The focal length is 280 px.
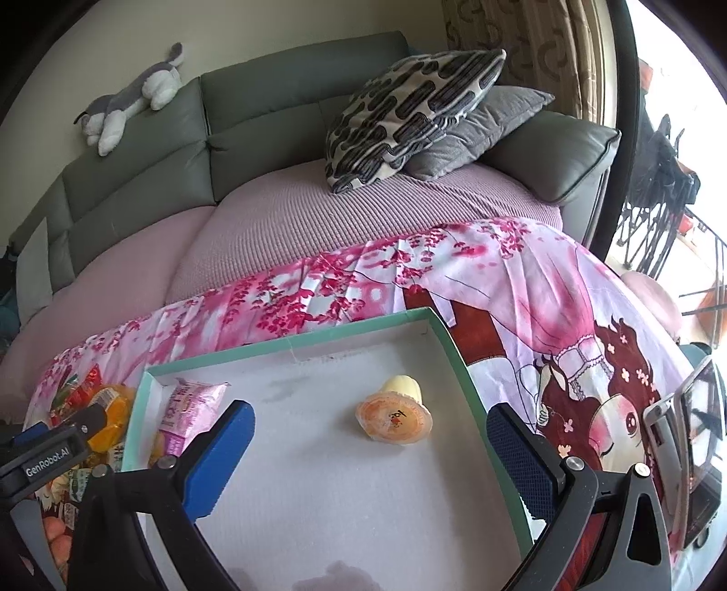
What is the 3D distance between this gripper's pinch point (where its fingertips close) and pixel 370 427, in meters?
0.06

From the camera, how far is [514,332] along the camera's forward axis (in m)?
0.23

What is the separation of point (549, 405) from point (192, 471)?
0.22m

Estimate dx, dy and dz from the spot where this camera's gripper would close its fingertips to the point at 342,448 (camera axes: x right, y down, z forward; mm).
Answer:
(-19, 53, 54)

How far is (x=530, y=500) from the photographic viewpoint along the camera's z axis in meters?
0.07

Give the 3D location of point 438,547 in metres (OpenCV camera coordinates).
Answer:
(0.043, 0.139, 0.126)

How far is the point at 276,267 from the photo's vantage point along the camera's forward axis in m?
0.36

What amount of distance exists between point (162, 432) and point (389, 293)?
0.25m

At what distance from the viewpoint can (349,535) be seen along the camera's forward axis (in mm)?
139

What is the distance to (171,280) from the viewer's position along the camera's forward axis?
1.545 feet

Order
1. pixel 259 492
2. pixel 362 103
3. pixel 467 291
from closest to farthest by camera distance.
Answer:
pixel 259 492 → pixel 467 291 → pixel 362 103

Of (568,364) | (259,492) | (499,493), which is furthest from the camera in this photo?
(568,364)

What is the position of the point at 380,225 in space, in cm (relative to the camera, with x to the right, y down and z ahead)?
(1.8, -13.9, 39.1)

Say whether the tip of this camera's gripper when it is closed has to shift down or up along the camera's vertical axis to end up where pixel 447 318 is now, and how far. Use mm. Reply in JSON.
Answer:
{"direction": "up", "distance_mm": 38}

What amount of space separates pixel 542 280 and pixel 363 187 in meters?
0.34

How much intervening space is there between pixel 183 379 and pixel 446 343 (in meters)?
0.25

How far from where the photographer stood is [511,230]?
1.138 ft

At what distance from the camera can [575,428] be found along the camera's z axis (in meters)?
0.16

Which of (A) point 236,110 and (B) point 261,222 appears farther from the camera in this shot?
(A) point 236,110

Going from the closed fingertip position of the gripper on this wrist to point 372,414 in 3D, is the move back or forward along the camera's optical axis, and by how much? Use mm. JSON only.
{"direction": "forward", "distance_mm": 41}

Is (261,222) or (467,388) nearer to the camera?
(467,388)

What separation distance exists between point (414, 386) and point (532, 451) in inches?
4.53

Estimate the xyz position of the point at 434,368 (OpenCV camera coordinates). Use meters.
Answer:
(0.053, 0.038, 0.219)

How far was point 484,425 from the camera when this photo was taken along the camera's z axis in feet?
0.53

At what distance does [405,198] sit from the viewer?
1.402 feet

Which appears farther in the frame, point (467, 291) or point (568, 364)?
point (467, 291)

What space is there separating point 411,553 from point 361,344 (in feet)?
0.56
